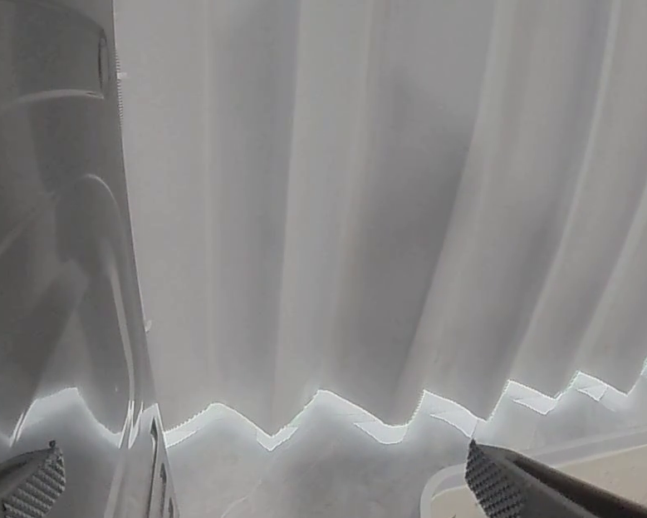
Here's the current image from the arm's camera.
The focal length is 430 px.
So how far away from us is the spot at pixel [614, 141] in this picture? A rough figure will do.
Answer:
64 centimeters.
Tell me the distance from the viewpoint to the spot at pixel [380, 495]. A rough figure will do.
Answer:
67 centimeters.
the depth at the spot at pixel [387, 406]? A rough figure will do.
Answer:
77 centimeters.
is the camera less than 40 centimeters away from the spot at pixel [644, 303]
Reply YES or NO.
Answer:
NO.
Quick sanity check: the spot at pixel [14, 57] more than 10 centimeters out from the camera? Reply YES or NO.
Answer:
YES.
